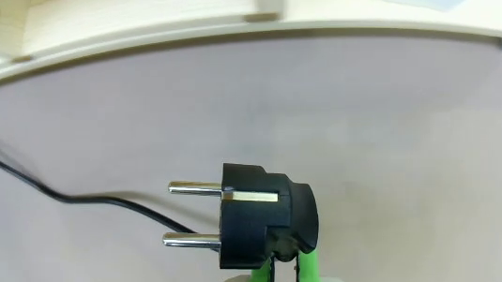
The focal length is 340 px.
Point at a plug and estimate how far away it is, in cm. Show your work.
Location: (268, 214)
Opposite edges: (238, 268), (246, 165)
Apparent size = √((246 − 238)² + (268 − 165)²) = 103 px
Real size ≈ 3.6 cm
Distance = focal length × real size / apparent size = 340 × 3.6 / 103 = 11.9 cm
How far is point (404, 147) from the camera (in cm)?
26.1
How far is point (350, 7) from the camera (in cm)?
20.3
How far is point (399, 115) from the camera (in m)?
0.260
